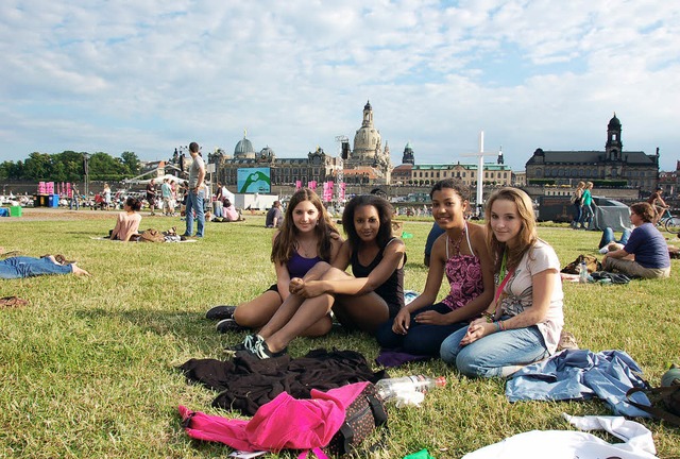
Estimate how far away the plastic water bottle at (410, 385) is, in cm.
259.6
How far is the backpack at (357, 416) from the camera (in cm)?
209.4
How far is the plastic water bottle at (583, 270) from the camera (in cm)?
655.9
